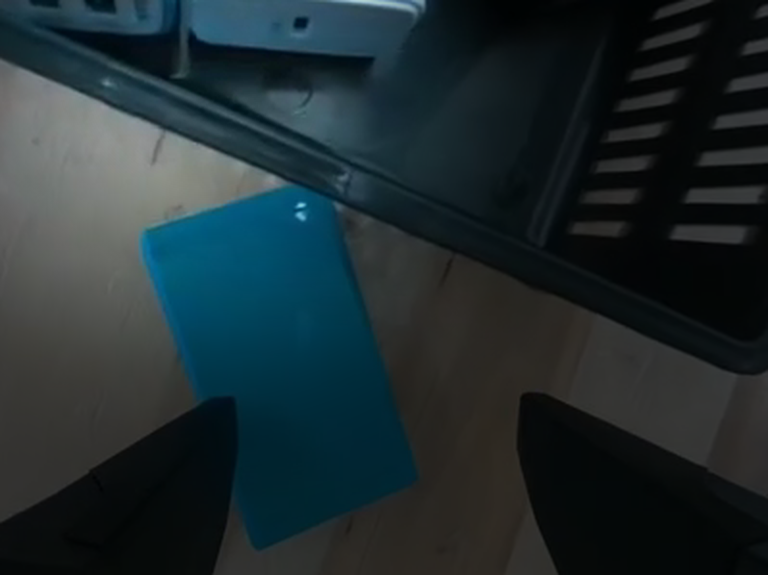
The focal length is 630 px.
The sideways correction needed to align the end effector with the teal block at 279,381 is 1.8 centimetres to the left.
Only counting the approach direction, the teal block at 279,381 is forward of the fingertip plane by 0.6 centimetres.
